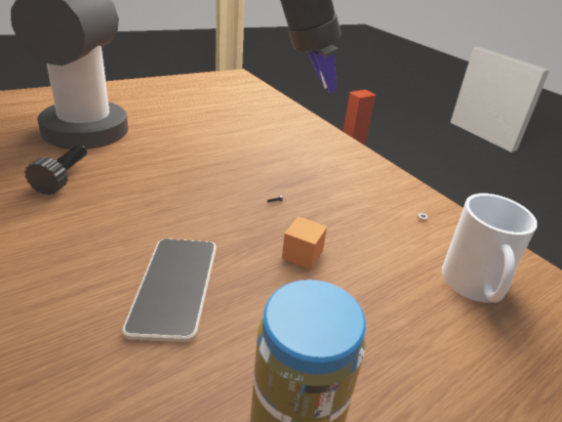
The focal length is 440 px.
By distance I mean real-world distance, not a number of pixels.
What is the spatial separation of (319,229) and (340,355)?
28.0 cm

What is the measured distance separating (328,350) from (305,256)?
264mm

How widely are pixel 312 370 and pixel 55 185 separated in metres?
0.480

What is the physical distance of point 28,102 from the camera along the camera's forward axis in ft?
2.781

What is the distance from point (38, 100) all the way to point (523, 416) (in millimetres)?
918

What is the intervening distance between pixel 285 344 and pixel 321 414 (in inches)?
2.31

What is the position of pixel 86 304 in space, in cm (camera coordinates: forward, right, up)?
(46.5, -19.6, -9.3)

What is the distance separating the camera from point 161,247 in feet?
1.741

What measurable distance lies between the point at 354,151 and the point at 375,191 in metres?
0.136

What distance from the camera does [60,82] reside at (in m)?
0.679

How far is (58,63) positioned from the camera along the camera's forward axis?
0.644 meters

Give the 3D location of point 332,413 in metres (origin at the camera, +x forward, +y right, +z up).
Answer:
(0.287, 0.034, -0.129)

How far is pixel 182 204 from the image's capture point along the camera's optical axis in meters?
0.618

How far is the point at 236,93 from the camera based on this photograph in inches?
38.87

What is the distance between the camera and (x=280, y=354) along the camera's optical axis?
264 mm

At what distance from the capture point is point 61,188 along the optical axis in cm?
62.8

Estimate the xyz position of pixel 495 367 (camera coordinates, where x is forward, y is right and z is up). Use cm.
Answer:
(43.4, 21.5, -15.7)

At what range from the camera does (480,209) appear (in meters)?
0.521
